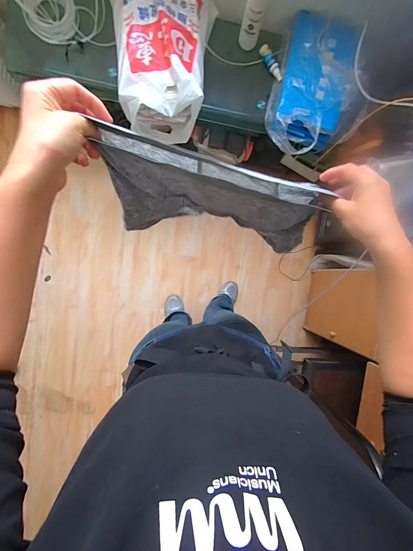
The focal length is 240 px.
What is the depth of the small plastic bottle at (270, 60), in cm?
80.8
